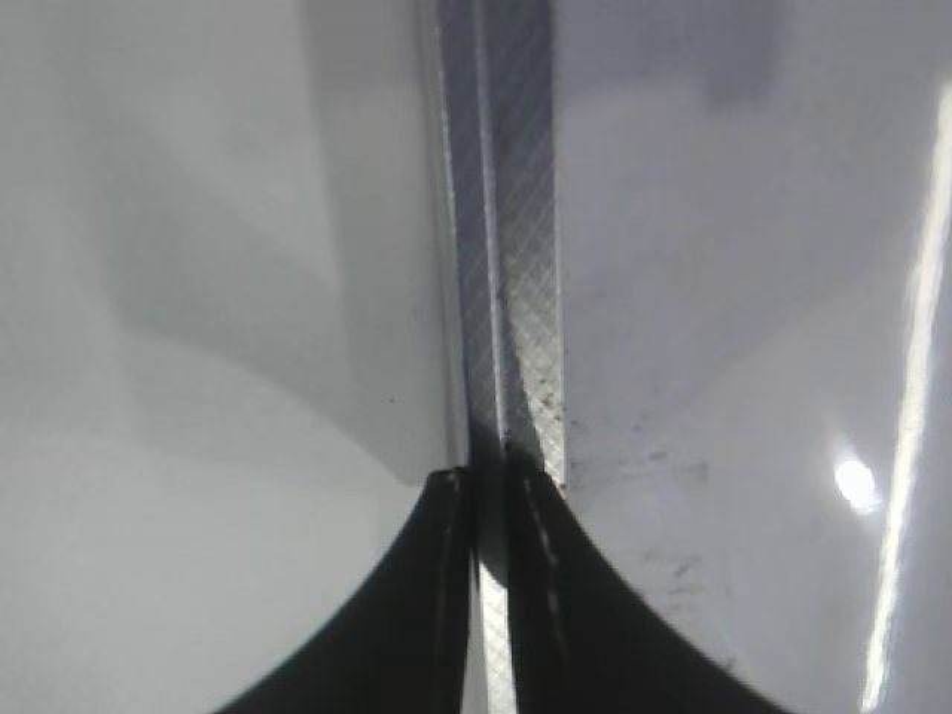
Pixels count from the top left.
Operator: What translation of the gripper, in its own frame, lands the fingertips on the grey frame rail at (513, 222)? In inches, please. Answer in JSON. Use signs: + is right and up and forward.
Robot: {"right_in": 0.1, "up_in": 2.1, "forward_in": 0.2}
